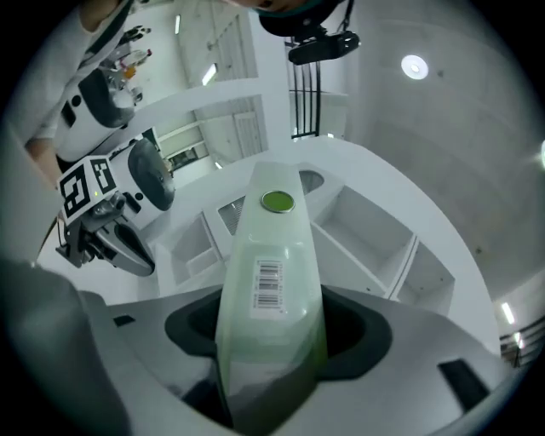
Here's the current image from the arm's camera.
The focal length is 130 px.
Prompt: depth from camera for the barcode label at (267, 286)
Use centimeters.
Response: ~7.8 centimeters

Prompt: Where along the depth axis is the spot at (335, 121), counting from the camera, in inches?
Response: ~122.4 inches

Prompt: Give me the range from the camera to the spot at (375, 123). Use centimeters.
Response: ~285.9 centimeters

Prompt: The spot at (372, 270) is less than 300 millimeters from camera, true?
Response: nope

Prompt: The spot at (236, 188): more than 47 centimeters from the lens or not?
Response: yep

